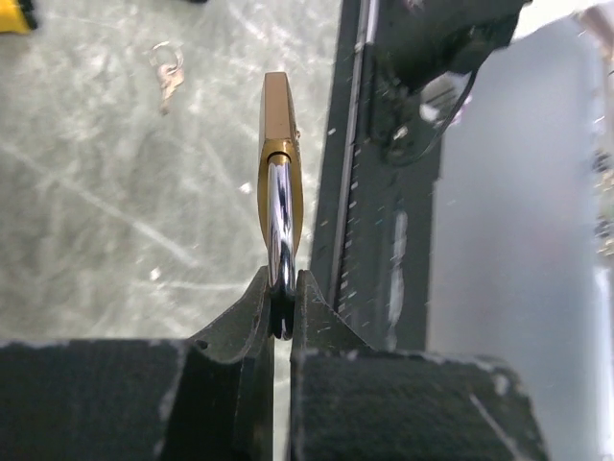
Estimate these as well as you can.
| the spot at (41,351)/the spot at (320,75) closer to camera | spot at (41,351) |
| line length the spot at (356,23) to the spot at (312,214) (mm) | 234 |
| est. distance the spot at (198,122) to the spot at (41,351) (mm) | 314 |
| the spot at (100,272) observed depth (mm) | 274 |
